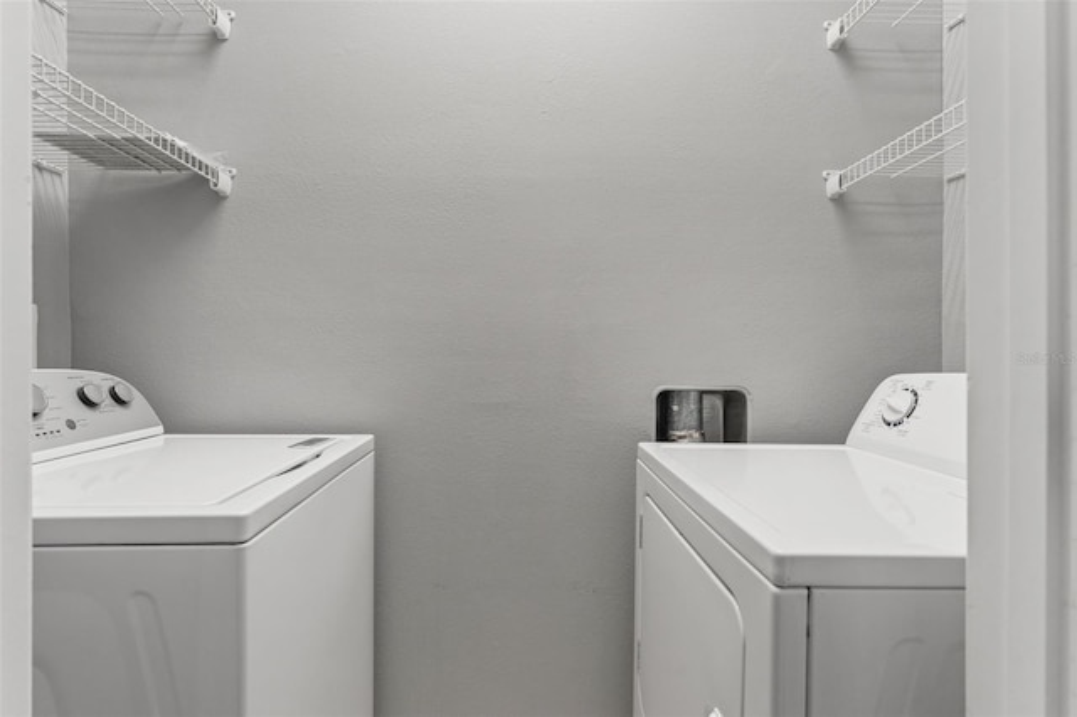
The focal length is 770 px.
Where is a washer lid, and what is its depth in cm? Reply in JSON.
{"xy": [182, 487], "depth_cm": 134.4}
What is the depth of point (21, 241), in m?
0.73
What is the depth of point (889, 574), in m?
1.02
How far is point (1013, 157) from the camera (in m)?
0.73
